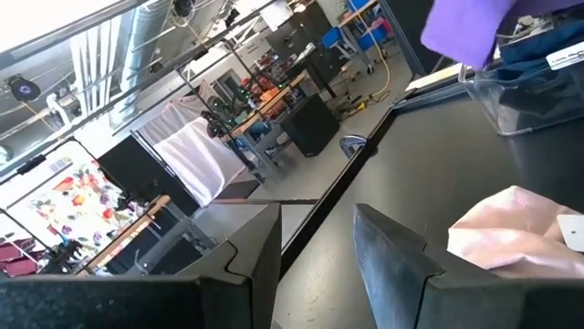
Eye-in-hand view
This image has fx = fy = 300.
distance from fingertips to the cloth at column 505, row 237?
That's about 240 millimeters.
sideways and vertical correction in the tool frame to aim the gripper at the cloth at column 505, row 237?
You'd move 179 millimeters right and 93 millimeters down.
